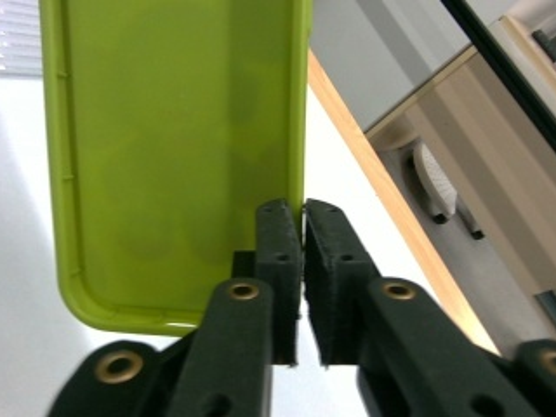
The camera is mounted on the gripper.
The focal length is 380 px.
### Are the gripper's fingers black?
Yes, they are.

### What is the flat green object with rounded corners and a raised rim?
A plastic tray or lid.

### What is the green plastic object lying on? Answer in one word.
Table

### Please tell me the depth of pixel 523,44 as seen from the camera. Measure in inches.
45.5

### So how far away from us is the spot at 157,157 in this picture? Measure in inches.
4.8

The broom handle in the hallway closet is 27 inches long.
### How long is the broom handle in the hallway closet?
The broom handle is 27 inches long.

